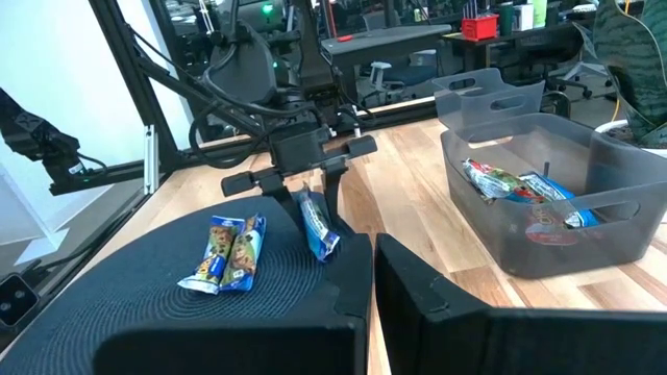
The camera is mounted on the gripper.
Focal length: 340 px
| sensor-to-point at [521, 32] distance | 85.8 inches |
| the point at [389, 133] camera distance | 27.9 inches |
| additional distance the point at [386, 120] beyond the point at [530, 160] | 12.7 inches |
